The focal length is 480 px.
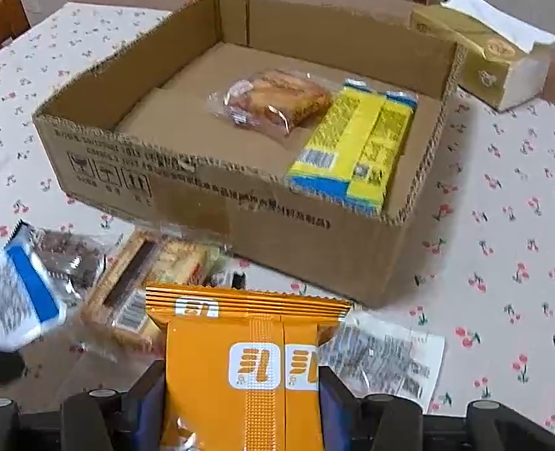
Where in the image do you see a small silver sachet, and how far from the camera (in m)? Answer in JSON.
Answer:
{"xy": [381, 356], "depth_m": 0.252}

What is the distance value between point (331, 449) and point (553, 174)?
0.38 m

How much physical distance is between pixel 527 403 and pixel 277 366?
20.3cm

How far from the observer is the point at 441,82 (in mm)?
417

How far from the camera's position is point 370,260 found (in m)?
0.26

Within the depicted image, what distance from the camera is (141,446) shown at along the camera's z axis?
89 millimetres

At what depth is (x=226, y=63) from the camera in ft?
1.50

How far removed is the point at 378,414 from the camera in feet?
0.32

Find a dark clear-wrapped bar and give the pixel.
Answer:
[69,256]

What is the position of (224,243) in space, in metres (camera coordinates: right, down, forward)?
(-0.033, 0.011, 0.298)

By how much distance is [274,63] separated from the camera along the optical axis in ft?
1.51

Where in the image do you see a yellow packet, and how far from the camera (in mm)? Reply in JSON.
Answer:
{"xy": [353, 143], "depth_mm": 343}

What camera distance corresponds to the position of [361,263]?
0.26 metres

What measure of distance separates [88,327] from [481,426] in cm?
22.7

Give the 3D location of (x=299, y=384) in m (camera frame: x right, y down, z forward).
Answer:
(0.006, 0.043, 0.125)

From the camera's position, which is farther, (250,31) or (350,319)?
(250,31)

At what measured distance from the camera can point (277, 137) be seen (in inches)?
14.35

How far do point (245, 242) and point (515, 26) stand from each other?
39.4 cm

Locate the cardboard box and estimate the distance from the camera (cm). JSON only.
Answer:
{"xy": [252, 130], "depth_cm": 37.6}

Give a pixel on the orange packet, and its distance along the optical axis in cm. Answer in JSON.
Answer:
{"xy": [249, 402], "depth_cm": 12.1}

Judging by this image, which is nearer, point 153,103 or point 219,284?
point 219,284

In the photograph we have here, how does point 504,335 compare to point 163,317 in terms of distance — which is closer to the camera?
point 163,317

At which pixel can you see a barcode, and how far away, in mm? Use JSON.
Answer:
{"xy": [131, 314], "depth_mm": 255}
